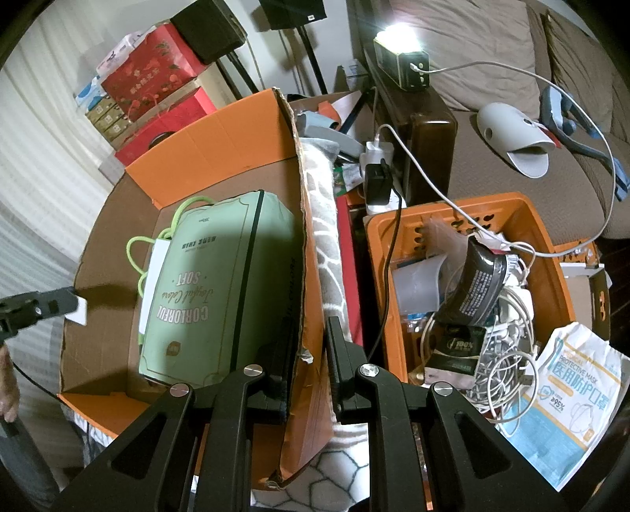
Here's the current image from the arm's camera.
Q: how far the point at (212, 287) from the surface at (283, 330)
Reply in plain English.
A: They're about 1.8 inches apart.
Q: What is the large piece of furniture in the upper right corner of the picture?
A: A sofa with cushions
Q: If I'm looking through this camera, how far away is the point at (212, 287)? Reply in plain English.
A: Estimated at 4.6 inches.
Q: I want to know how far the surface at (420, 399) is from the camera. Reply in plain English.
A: Somewhere near 2.5 inches.
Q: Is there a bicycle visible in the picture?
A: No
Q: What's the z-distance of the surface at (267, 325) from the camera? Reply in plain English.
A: It's 4.4 inches away.
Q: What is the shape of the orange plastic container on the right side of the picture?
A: It is a roughly rectangular, open-topped basket.
